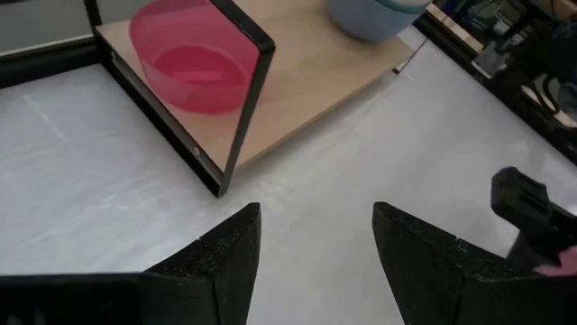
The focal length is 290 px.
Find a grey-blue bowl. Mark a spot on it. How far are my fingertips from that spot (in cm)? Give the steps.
Where the fingertips would meet: at (318, 216), depth ≈ 11.0 cm
Grey-blue bowl: at (373, 19), depth ≈ 38.5 cm
Ahead = object depth - fingertip depth = 38.5 - 11.0 = 27.5 cm
Right of the fingertips ≈ 9.9 cm
Down from the fingertips ≈ -21.2 cm
Distance = sqrt(ahead^2 + right^2 + down^2) = sqrt(27.5^2 + 9.9^2 + (-21.2)^2) = 36.1 cm
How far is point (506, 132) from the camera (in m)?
0.550
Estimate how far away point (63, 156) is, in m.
0.253
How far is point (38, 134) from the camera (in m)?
0.255
